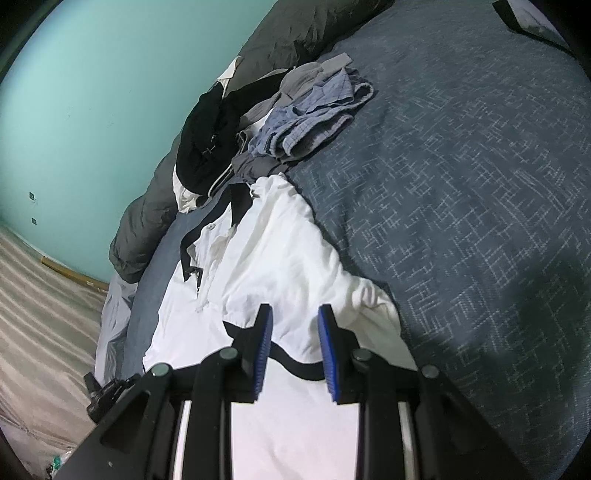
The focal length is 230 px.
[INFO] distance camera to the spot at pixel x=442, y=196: 13.9 cm
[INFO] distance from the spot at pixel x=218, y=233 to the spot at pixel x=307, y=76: 44.4 cm
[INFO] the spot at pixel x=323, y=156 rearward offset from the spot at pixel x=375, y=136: 6.1 cm
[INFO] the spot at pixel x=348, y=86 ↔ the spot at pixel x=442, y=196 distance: 22.2 cm
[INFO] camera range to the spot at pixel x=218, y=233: 39.6 cm
